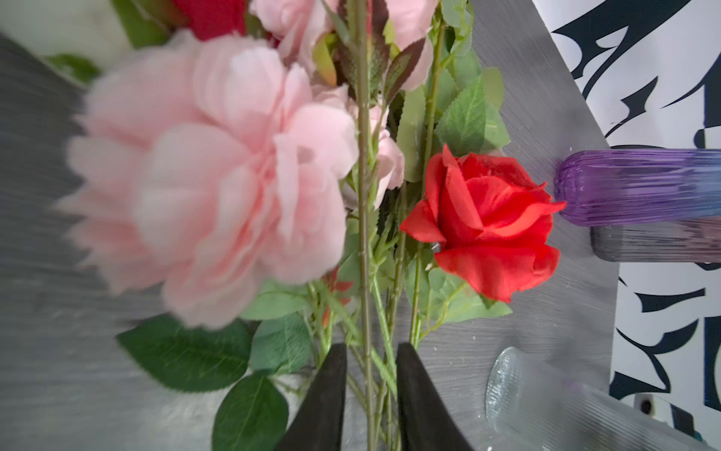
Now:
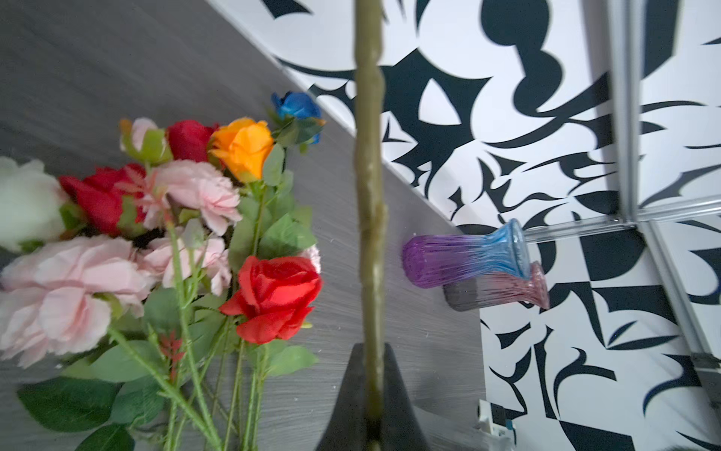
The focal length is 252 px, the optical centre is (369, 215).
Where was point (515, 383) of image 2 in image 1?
[657, 356]
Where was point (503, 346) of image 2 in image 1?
[646, 309]
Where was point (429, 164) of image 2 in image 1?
[621, 33]
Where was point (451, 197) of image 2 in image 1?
[627, 99]
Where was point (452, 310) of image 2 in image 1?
[596, 258]
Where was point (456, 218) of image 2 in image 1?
[616, 135]
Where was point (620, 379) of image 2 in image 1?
out of view
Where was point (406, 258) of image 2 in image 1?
[562, 181]
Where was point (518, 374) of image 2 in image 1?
[666, 346]
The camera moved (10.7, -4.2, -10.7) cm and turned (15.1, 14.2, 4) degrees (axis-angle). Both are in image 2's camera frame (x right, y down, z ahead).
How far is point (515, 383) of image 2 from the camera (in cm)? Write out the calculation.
Same point in image 1: (657, 356)
Lens distortion: small, but non-square pixels can throw off triangulation
Depth by eye ≈ 74.0 cm
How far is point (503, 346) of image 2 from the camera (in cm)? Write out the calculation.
Same point in image 1: (646, 309)
Lens distortion: small, but non-square pixels can throw off triangulation
Depth by eye ≈ 79.4 cm
